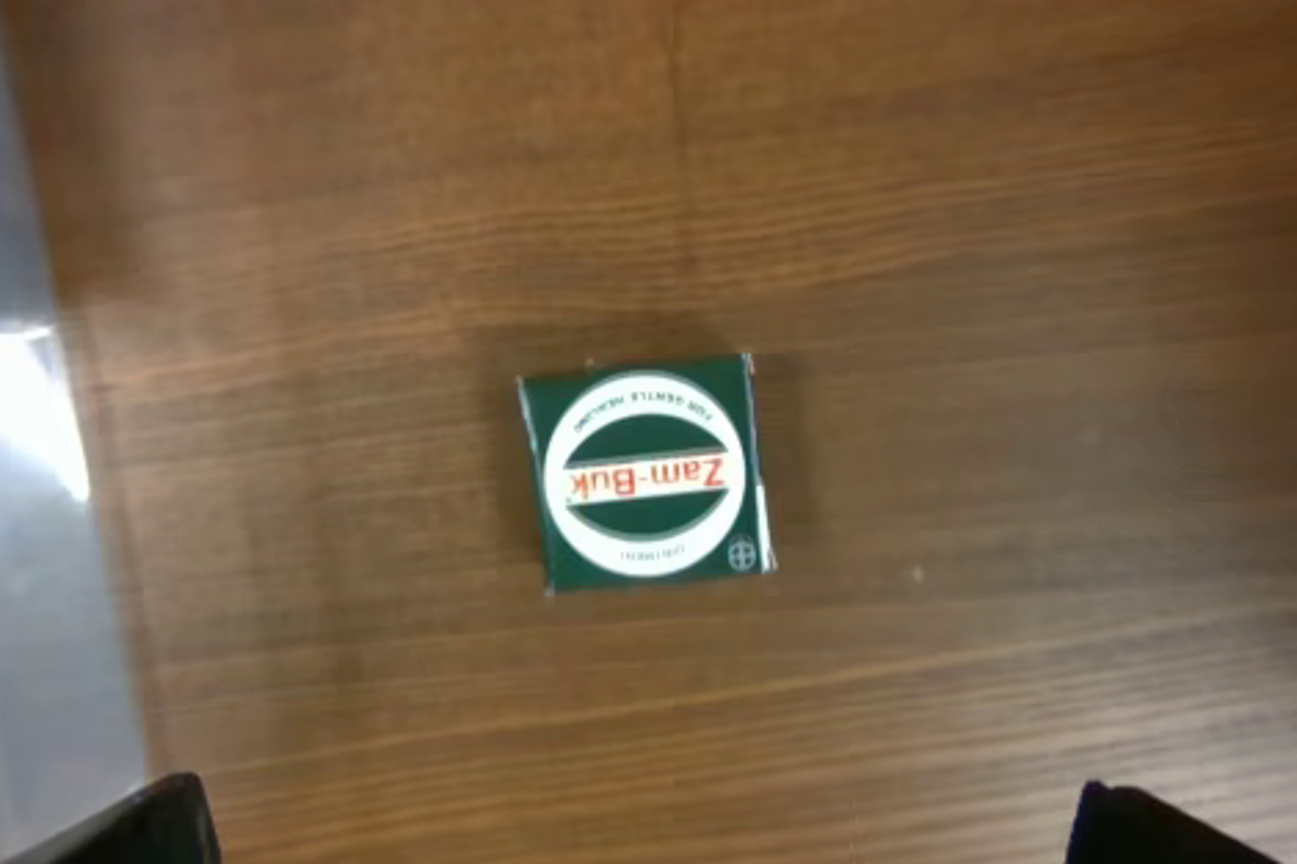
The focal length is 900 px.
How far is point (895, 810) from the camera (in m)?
0.293
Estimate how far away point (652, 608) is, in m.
0.283
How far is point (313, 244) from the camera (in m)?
0.268
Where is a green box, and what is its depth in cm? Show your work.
Location: (638, 429)
Edge pixels: (536, 487), (758, 462)
Span in pixels = sqrt((758 - 536)^2 + (487 - 462)^2) = 223 px
Actual span ≈ 6.2 cm
Distance from the camera = focal length * actual span / span in pixels = 900 * 6.2 / 223 = 25.0 cm
